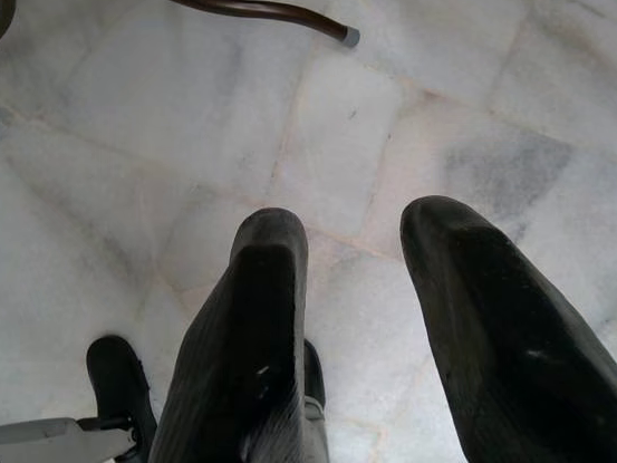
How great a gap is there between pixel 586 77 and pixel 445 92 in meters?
0.21

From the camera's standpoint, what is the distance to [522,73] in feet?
2.18

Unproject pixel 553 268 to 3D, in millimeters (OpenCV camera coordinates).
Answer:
(357, 53, 646)

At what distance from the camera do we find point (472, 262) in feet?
0.22

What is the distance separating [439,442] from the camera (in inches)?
24.66

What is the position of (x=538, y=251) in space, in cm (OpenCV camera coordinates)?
(33.5, 2.9, 64.7)

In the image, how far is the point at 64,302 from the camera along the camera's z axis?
0.66m

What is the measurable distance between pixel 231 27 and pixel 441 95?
0.34m

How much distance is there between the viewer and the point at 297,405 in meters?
0.07

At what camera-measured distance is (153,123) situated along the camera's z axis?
68.1 centimetres

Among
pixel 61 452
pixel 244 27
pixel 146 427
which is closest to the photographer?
pixel 61 452

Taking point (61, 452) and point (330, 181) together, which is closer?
point (61, 452)

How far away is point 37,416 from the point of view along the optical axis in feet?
2.12

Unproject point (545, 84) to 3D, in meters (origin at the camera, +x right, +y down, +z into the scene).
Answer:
(0.355, -0.220, 0.663)

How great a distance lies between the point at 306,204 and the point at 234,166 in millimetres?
121

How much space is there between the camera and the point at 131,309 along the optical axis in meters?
0.65

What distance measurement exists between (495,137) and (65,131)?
653mm

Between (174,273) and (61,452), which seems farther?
(174,273)

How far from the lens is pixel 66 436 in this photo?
0.42 m

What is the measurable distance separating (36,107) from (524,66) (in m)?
0.75

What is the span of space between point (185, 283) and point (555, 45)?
2.150 ft

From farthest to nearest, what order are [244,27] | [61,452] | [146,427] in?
[244,27] → [146,427] → [61,452]

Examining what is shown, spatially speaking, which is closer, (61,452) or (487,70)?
(61,452)
